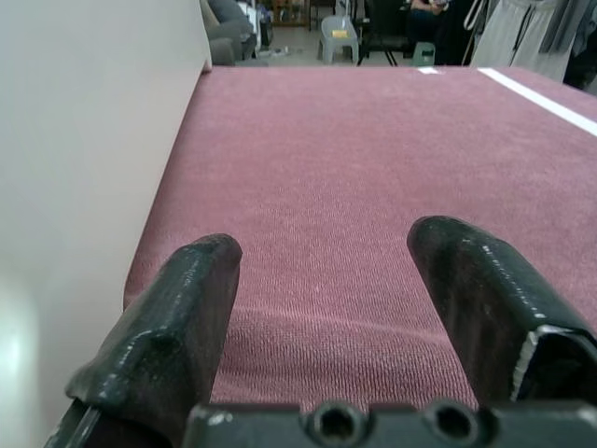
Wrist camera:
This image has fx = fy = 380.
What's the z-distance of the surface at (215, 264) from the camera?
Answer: Approximately 80 mm
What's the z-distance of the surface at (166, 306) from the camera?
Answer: Approximately 64 mm
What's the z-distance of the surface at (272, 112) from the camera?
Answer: Approximately 405 mm
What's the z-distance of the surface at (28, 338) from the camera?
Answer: Approximately 103 mm
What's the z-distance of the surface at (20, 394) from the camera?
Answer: Approximately 99 mm
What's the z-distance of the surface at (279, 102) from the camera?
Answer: Approximately 433 mm
